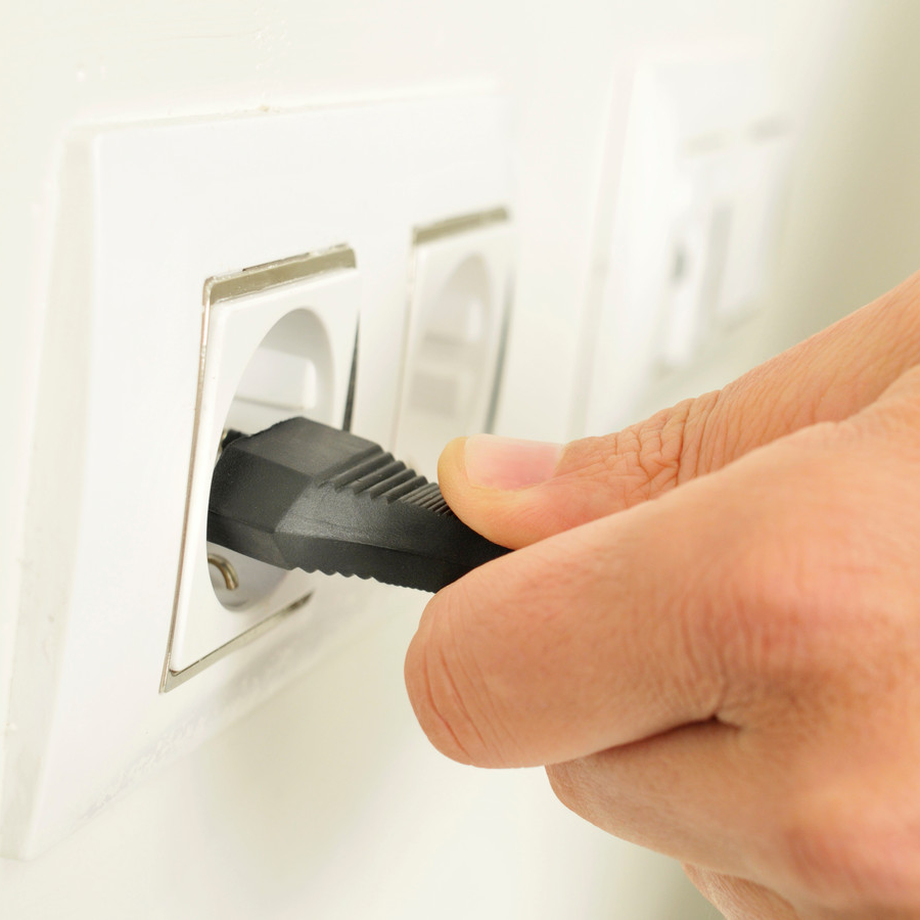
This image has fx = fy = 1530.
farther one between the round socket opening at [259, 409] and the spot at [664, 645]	round socket opening at [259, 409]
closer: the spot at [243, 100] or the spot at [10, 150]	spot at [10, 150]
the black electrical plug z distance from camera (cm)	18
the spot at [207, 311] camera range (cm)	17
